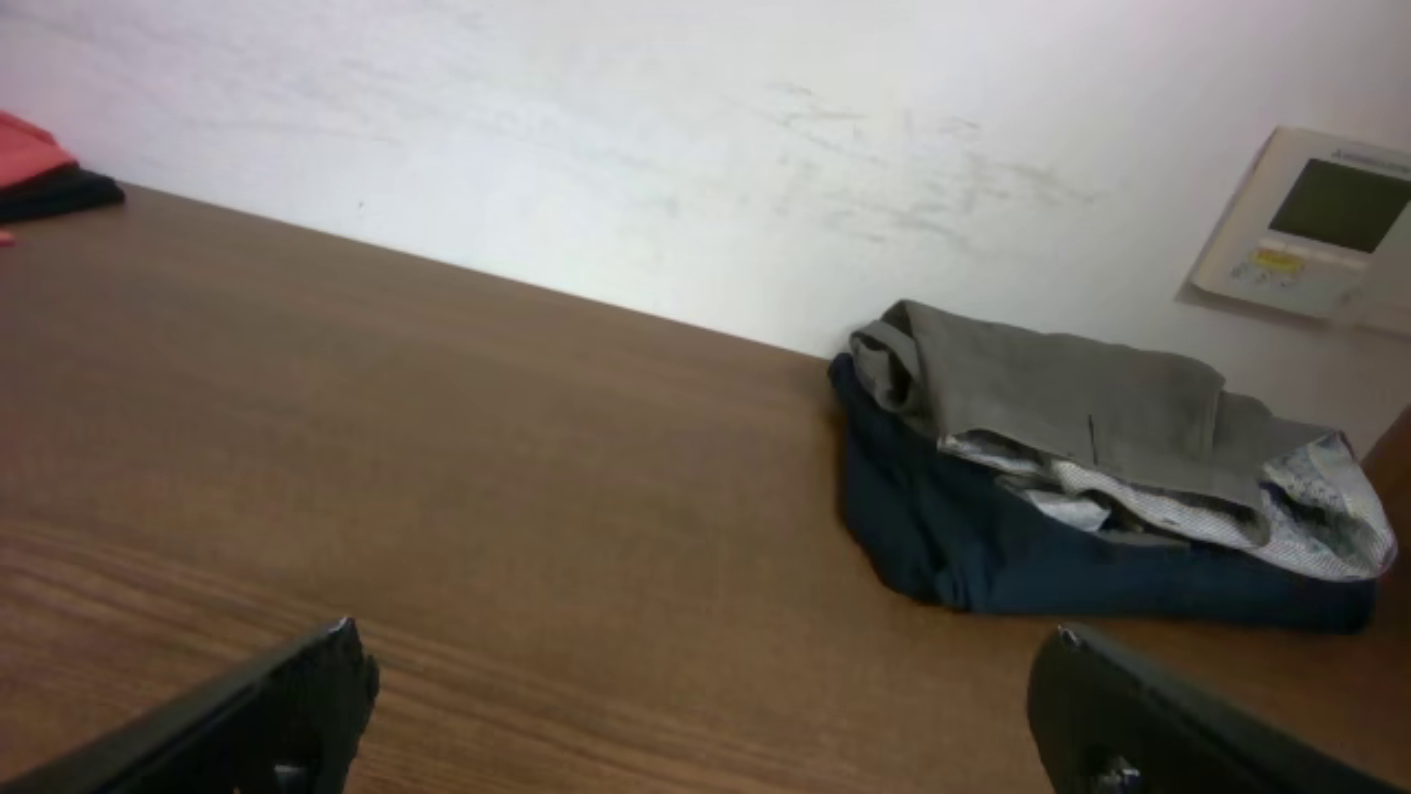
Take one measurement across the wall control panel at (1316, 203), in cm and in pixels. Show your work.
True size ~ 13.0 cm
Edges: (1291, 312), (1333, 136)
Size in pixels = sqrt((1333 - 1291)**2 + (312 - 136)**2) = 181 px
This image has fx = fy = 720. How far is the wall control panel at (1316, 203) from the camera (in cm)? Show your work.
Distance from the camera = focal length * true size / size in pixels = 720 * 13.0 / 181 = 51.7 cm
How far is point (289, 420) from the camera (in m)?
0.40
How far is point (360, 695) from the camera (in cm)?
9.4
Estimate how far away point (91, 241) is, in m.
0.53
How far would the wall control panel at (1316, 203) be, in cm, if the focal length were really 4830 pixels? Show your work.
Distance from the camera = focal length * true size / size in pixels = 4830 * 13.0 / 181 = 346.9 cm
